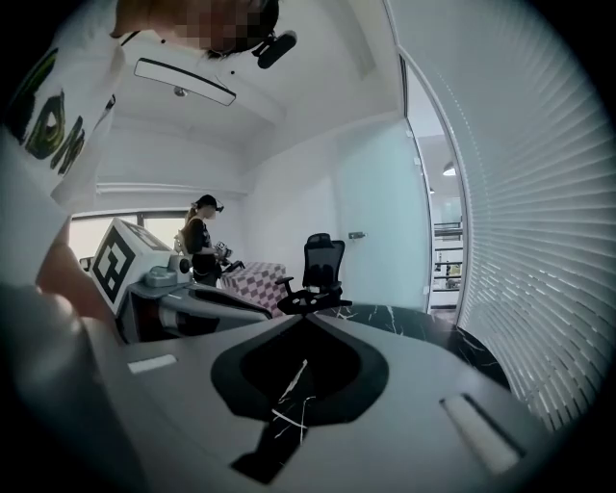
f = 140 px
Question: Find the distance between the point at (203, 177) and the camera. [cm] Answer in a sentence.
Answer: In this image, the depth of the point at (203, 177) is roughly 216.9 centimetres.

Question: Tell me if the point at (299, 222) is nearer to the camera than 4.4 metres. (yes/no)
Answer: Yes.

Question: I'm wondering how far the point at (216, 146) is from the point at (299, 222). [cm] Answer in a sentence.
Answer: A string stretched from the point at (299, 222) to the point at (216, 146) would measure 239.4 centimetres.

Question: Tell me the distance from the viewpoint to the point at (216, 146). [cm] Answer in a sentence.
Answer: The distance from the camera to the point at (216, 146) is 230.9 centimetres.

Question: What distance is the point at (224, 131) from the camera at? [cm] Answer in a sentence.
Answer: From where the picture was taken, the point at (224, 131) is about 222.0 centimetres away.

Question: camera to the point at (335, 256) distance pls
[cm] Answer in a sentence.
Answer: The distance from the camera to the point at (335, 256) is 157.5 centimetres.

